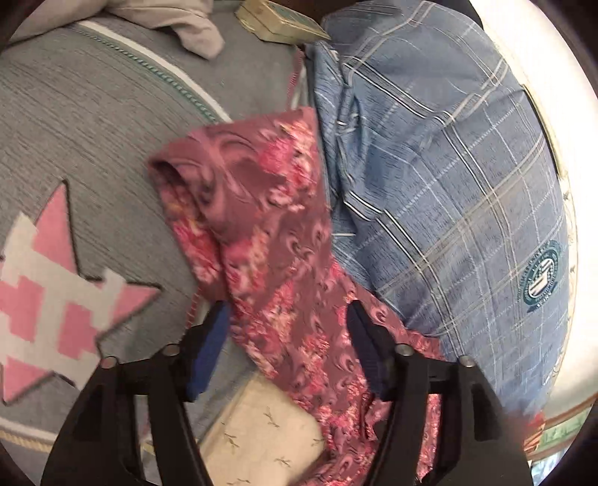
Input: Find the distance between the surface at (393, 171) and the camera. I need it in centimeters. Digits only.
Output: 30
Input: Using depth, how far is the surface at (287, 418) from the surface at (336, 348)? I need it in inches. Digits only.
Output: 4
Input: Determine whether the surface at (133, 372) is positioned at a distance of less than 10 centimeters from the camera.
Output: Yes
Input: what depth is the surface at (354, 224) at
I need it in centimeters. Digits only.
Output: 30
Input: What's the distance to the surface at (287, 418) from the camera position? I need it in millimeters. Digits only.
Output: 165
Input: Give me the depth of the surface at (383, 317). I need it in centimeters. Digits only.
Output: 30
